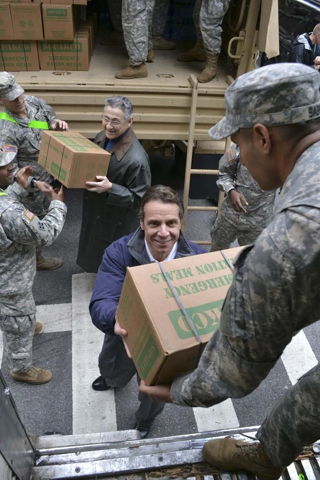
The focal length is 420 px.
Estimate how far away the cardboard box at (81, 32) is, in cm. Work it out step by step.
Endpoints: (90, 25), (90, 56)
True span ≈ 34.5 cm
Span in pixels = 56 - 25 = 31 px
Distance = focal length · true span / span in pixels = 420 · 34.5 / 31 = 467.4 cm
